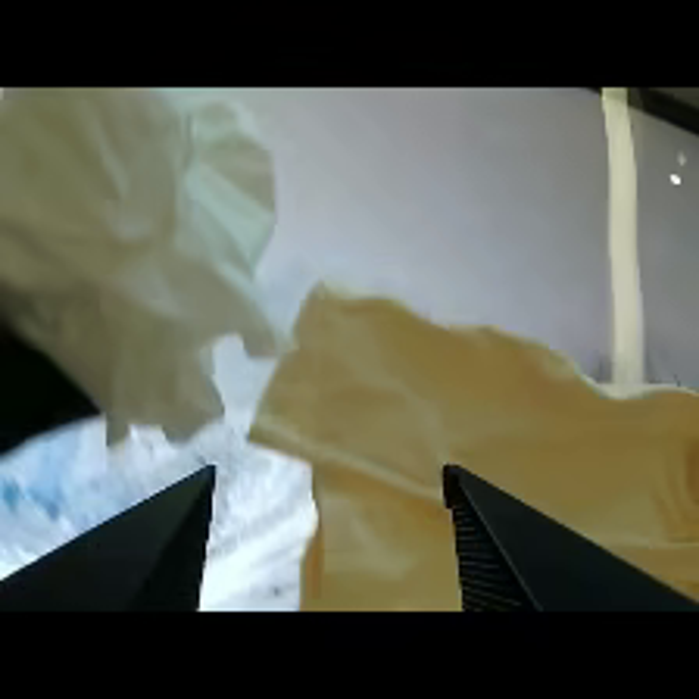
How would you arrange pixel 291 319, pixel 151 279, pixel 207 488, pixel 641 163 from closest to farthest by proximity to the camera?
pixel 207 488 < pixel 151 279 < pixel 291 319 < pixel 641 163

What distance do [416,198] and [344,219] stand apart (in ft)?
0.259

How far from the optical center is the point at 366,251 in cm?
62.9

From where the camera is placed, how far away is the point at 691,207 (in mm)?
791

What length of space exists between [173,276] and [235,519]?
0.175 metres

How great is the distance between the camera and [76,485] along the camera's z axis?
1.531 feet

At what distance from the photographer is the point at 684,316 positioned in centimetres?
72.4

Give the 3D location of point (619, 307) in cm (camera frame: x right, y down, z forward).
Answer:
(27.5, -5.1, 70.0)

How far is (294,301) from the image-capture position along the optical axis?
1.918 feet

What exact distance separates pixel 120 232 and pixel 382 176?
0.336m

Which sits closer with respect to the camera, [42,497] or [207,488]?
[207,488]

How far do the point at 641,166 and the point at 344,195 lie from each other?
35.3cm

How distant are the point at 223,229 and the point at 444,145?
340 millimetres

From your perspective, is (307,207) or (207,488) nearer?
(207,488)

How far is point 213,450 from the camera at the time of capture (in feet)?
1.661

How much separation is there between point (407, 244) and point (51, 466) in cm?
34.4

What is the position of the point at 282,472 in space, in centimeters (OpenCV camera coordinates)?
(-3.0, 7.7, 51.9)

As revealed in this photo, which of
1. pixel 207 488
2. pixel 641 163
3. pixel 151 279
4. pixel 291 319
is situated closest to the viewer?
pixel 207 488

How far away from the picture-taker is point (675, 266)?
0.747m

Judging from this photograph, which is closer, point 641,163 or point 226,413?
point 226,413

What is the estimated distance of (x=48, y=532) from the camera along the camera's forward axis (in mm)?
453

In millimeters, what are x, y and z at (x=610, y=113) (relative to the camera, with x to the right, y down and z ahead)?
(307, -268, 808)

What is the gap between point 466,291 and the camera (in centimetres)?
64.7
